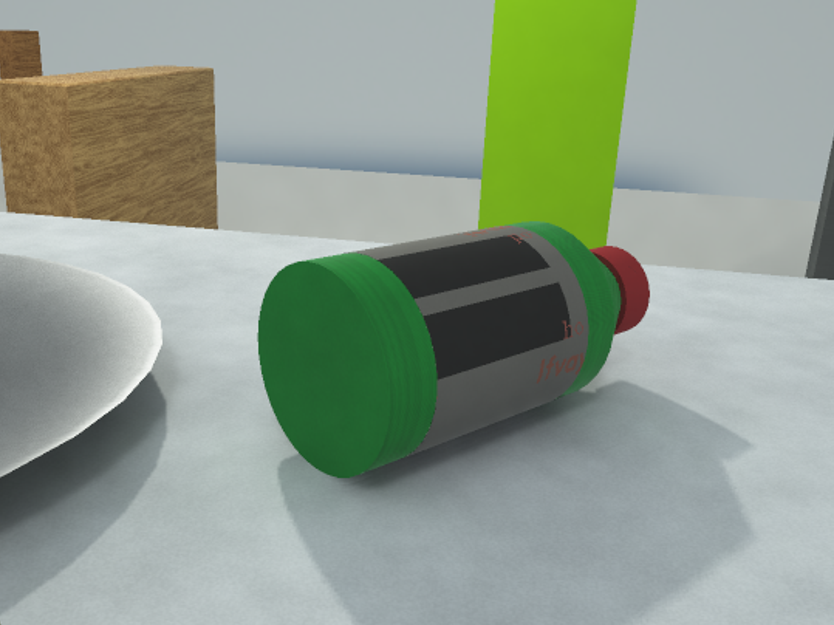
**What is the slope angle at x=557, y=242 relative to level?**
23°

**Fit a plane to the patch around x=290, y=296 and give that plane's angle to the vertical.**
0°

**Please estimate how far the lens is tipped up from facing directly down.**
71°

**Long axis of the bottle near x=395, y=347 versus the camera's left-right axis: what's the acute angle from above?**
42°

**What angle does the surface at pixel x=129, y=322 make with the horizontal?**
14°

